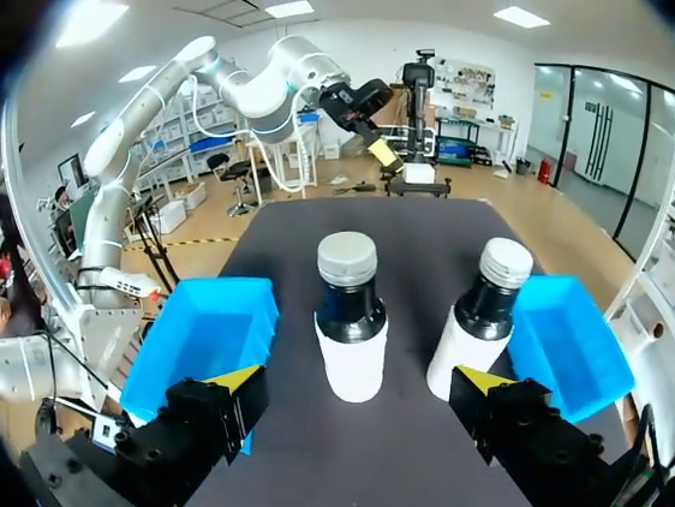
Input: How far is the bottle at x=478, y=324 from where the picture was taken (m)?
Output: 0.193 metres
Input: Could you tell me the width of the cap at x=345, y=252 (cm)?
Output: 3.8 centimetres
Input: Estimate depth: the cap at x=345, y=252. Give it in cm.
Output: 16.0 centimetres
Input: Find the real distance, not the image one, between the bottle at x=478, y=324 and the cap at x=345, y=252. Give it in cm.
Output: 12.2 centimetres
